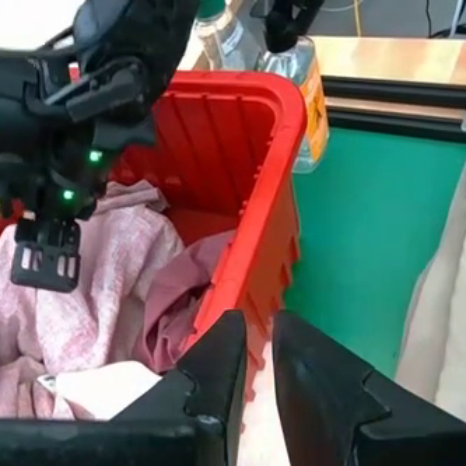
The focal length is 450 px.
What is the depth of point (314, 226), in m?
0.530
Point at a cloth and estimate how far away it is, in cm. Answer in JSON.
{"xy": [31, 333], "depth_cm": 46.7}
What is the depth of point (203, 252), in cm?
44.2
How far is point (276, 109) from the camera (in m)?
0.358
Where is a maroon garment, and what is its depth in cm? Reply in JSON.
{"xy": [181, 281], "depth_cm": 42.5}
